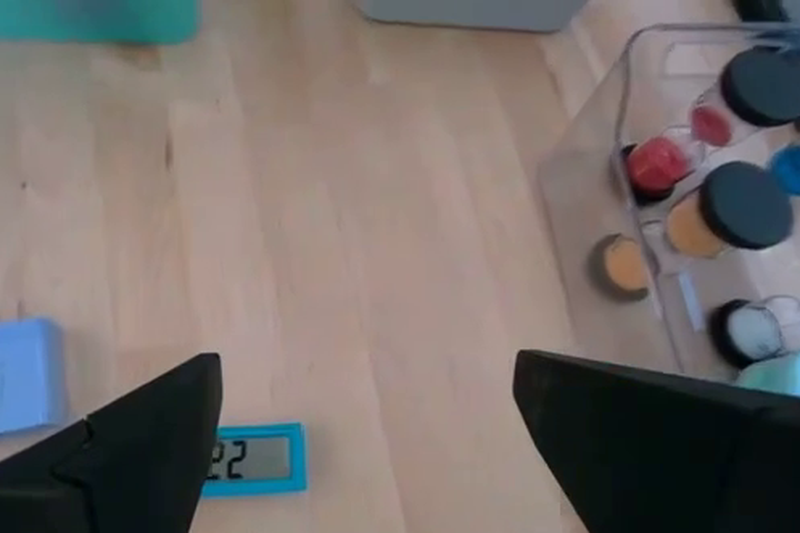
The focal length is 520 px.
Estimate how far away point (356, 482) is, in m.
0.290
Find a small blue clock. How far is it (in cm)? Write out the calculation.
Location: (251, 459)
Edge pixels: (251, 426), (256, 495)
Span in the image = √((256 - 251)² + (495 - 426)²) = 69 px
Actual span ≈ 3.5 cm
Depth = focal length × actual span / span in the image = 520 × 3.5 / 69 = 26.4 cm
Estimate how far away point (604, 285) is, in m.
0.347
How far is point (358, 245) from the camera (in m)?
0.333
